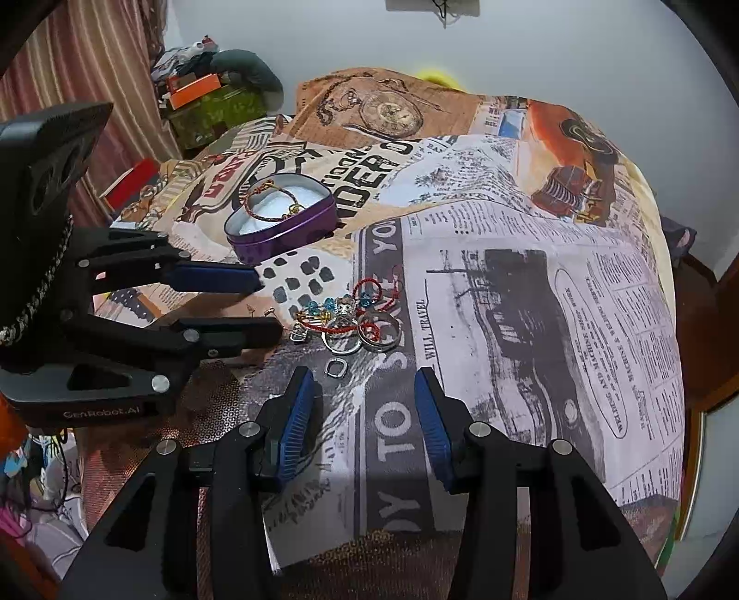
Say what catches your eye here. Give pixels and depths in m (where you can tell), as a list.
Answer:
- printed newspaper-pattern spread [530, 276]: 0.176 m
- small silver ring [335, 368]

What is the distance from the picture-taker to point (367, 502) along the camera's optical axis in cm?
8.6

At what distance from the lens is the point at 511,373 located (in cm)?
13.0

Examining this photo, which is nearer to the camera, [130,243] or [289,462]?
[289,462]

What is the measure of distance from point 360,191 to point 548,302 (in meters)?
0.208

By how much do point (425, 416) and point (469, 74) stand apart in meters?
1.425

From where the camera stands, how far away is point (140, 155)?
1.181m

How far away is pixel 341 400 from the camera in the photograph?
4.84 inches

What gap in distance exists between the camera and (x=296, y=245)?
238 millimetres

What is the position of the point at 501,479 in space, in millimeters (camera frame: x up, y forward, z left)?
(-42, 53, -34)

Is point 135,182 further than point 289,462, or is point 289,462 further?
point 135,182

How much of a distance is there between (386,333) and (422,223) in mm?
87

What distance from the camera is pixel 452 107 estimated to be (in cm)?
52.2

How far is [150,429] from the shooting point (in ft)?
0.346

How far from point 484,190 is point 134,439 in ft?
1.013

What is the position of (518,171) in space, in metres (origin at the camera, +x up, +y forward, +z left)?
(0.174, 0.298, -0.206)

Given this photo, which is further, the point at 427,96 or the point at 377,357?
the point at 427,96

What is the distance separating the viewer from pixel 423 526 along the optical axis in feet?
0.255
